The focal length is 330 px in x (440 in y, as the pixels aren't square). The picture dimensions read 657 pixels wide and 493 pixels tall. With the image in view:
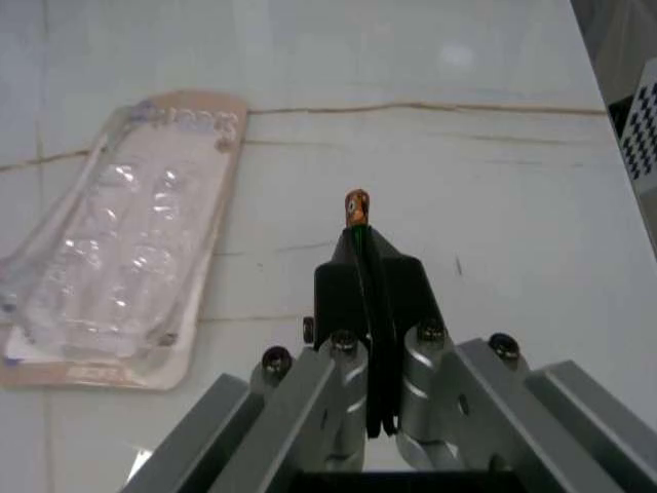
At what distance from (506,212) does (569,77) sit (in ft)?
0.48

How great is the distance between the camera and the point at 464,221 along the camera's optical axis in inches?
8.18

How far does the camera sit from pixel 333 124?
262 mm

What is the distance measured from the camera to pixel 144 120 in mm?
275

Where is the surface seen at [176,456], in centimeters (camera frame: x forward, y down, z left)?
(6.1, 3.0, 2.8)

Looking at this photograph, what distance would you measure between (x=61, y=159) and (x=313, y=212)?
0.20 metres

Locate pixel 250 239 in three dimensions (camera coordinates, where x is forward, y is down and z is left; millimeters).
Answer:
(209, -2, 47)

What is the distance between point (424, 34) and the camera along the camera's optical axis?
32.5 centimetres

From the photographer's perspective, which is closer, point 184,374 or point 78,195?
point 184,374

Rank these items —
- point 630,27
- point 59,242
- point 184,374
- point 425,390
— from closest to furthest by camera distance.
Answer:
1. point 425,390
2. point 184,374
3. point 59,242
4. point 630,27

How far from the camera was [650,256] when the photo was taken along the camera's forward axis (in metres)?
0.19

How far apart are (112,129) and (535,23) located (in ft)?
1.31

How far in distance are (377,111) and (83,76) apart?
0.28 meters

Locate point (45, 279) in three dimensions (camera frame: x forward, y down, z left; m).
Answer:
(0.199, 0.016, 0.171)

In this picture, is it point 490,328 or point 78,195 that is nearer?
point 490,328

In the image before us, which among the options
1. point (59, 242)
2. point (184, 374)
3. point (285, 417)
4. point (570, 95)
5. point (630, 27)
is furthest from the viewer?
point (630, 27)

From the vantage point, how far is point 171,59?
0.32 meters

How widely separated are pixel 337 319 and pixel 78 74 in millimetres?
356

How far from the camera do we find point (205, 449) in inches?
2.47

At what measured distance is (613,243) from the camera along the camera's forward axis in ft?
0.64

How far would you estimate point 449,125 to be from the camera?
0.25 m

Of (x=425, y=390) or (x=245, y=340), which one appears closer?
(x=425, y=390)

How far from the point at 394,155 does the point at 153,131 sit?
19.2 centimetres
